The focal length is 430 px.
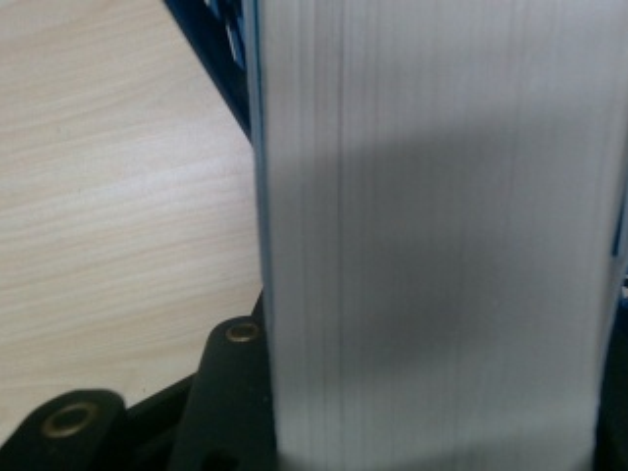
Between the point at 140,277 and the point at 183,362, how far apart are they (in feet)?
0.211

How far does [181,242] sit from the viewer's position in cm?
29.2

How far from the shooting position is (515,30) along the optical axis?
0.160 ft

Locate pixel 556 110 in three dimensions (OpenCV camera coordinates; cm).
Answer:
(3.0, -1.6, 5.1)

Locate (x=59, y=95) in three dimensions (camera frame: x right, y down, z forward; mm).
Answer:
(-158, -88, 280)

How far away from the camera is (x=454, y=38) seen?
0.049 meters

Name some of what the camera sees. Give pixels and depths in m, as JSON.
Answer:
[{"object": "thick blue-covered book", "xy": [446, 226], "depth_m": 0.054}]

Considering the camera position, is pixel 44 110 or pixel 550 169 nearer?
pixel 550 169

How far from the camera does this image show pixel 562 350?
0.057m

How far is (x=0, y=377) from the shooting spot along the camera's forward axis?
1.002ft

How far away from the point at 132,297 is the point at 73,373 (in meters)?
0.068

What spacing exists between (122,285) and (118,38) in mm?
158

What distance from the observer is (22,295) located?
11.74 inches

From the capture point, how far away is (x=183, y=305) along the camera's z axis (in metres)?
0.296

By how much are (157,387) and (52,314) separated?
8.5 cm

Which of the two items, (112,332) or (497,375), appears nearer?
(497,375)

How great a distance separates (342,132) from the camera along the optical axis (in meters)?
0.052
